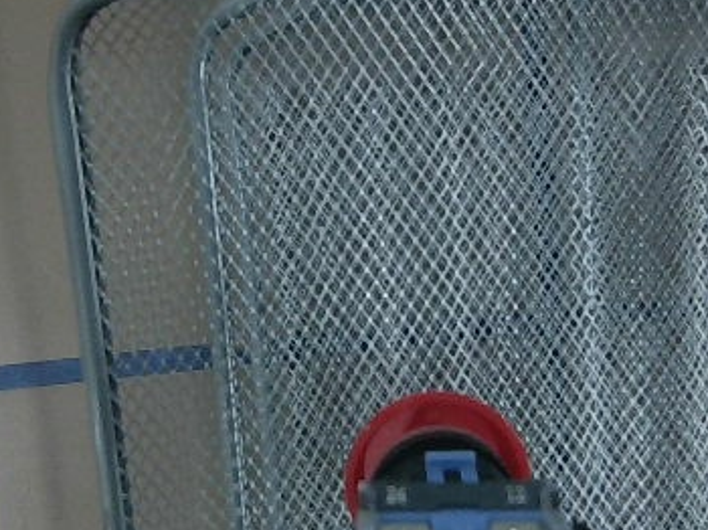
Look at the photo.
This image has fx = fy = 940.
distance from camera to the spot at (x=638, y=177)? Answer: 34.6 centimetres.
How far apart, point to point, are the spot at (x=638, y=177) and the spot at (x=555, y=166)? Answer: 3.1 centimetres.
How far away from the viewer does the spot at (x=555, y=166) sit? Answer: 34.5 centimetres.
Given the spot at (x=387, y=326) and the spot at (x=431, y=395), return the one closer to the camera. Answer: The spot at (x=431, y=395).
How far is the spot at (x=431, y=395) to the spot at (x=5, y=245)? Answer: 20.4 centimetres.
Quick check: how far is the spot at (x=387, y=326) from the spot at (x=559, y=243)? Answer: 7.2 centimetres.
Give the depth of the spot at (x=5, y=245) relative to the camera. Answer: 35.7 centimetres.
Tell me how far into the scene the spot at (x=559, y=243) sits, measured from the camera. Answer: 35.0 centimetres.
